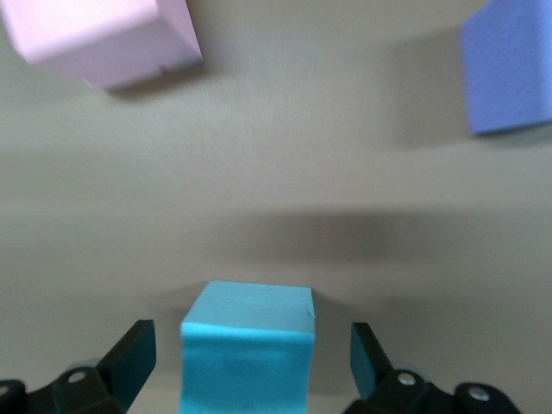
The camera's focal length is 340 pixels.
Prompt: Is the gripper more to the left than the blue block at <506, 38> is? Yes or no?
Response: yes

